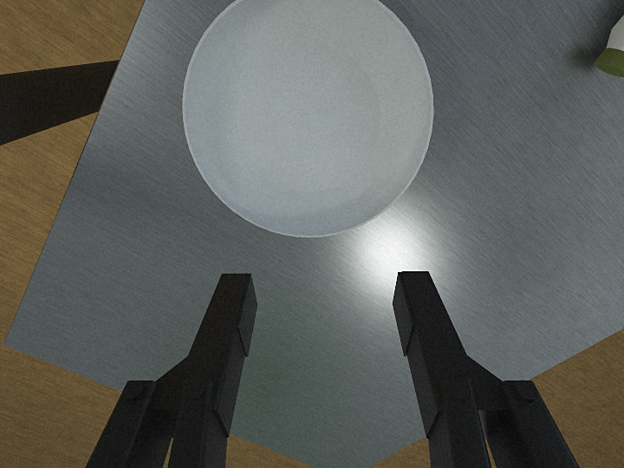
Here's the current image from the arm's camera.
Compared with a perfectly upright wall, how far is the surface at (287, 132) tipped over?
90 degrees
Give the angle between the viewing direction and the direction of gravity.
31 degrees
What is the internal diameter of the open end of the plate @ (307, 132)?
10 inches
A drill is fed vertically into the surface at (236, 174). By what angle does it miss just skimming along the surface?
65 degrees
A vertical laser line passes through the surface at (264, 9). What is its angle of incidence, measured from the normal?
35 degrees
